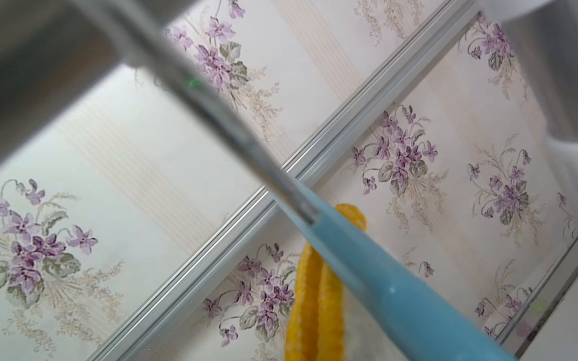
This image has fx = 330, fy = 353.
**How far back from the lens is the spot at pixel x=397, y=12 in cm? A rough figure will do.**
38cm

**What distance separates the spot at pixel x=450, y=14 from the camera in cm? A rough figure will do.**
34cm

**How far does the camera sit from the spot at pixel x=41, y=229 in cm? A rough figure will do.**
32cm

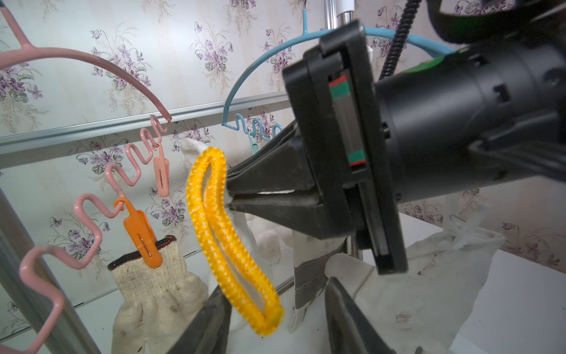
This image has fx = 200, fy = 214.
**How far back from the lens is the spot at pixel x=164, y=324 in cm? A rough figure will do.**
22cm

**What distance separates the spot at pixel x=313, y=114 from the camera in cm? A rough figure will do.**
7cm

**How far does the camera sit from the spot at pixel x=64, y=340 in cm? A rough figure will do.**
17cm

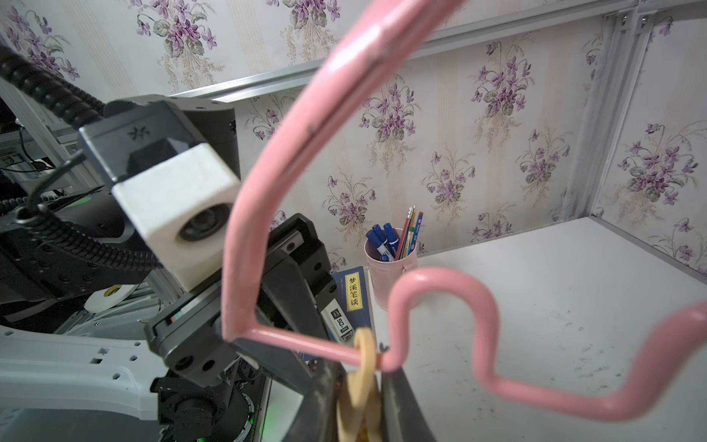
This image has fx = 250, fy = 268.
**How far back from the lens is the spot at pixel x=101, y=389 in cm? A rough figure will do.**
23cm

**What distance separates the spot at pixel x=326, y=215 from the camera in cm? A rough figure will do.**
58cm

**How far does the camera sit from the spot at pixel x=169, y=34 in cm? A rough figure will do.**
40cm

